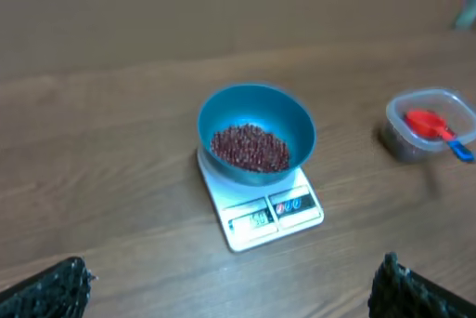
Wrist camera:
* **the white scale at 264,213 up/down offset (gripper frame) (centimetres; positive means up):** -18.1
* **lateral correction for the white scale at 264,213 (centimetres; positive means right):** +4.3
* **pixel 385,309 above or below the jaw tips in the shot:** below
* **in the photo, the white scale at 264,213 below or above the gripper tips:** above
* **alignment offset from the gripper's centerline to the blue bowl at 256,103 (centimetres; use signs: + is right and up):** (+3.3, -4.9)
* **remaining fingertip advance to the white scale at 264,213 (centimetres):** 29.6
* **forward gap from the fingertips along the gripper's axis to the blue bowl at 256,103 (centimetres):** 41.4
